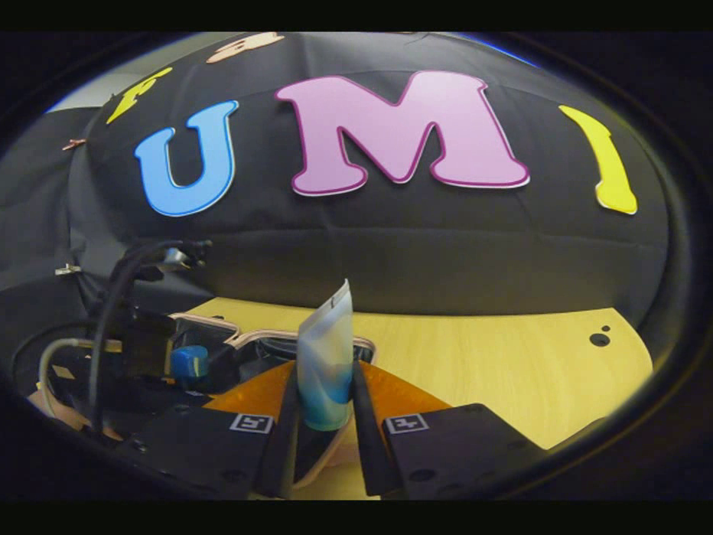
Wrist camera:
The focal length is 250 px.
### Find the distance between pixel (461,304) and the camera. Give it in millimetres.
444 mm

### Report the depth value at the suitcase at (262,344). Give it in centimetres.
38 cm

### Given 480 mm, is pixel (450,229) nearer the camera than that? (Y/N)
Y

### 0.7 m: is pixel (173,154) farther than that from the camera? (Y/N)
N

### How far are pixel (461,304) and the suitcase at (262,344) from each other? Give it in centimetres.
38 cm

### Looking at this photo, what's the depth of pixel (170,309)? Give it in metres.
0.57 m

